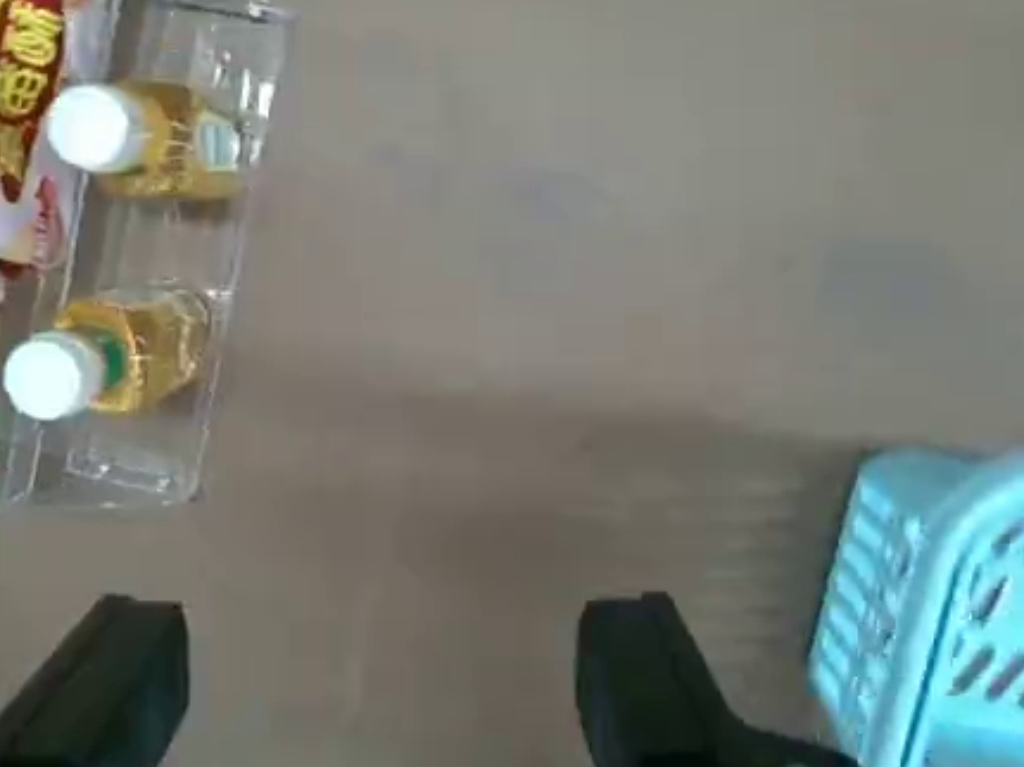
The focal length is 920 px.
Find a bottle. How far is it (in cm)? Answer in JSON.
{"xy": [119, 352], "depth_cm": 47.2}
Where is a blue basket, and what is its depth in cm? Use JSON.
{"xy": [1006, 637], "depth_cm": 58.0}
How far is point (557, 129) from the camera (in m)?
0.563
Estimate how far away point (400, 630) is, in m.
0.599
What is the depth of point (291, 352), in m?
0.585
